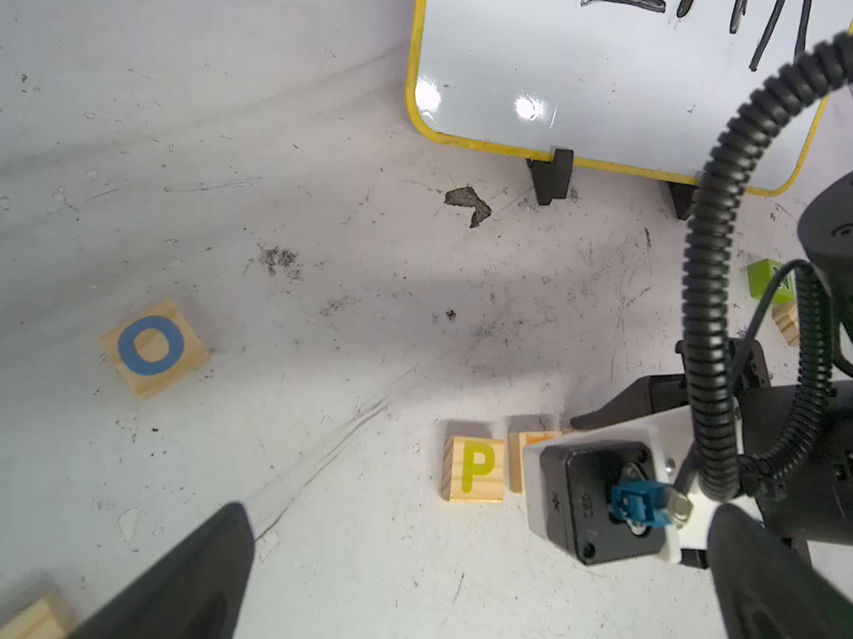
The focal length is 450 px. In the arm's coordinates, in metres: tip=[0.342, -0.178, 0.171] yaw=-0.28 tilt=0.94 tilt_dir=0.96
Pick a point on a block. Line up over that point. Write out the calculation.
Block: pixel (153, 347)
Going straight down, the gripper lands at: (360, 502)
Error right in the picture ≈ -0.097 m
Error up in the picture ≈ 0.059 m
Picture right, in the arm's axes = (cos(yaw), sin(yaw)) = (cos(-0.28), sin(-0.28)) = (0.961, -0.276)
Picture up, in the arm's axes = (-sin(yaw), cos(yaw)) = (0.276, 0.961)
Move = error right × picture right + error up × picture up = -0.097 × (0.961, -0.276) + 0.059 × (0.276, 0.961) = (-0.077, 0.083) m
Target = tip + move = (0.342, -0.178) + (-0.077, 0.083) = (0.265, -0.095) m
Length of the move = √((-0.077)² + 0.083²) = 0.113 m
Lined up before moving (within 0.02 m)? 0.113 ≥ 0.02, so no
